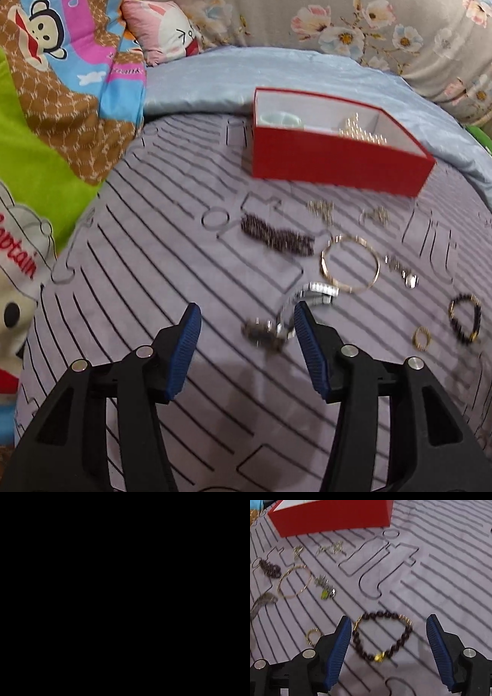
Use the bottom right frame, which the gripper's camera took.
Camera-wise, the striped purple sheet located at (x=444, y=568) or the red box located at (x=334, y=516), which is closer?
the striped purple sheet

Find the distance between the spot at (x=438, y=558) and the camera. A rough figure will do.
roughly 21 centimeters

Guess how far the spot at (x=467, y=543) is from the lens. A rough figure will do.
roughly 21 centimeters

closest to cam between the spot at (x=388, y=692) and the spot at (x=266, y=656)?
the spot at (x=388, y=692)

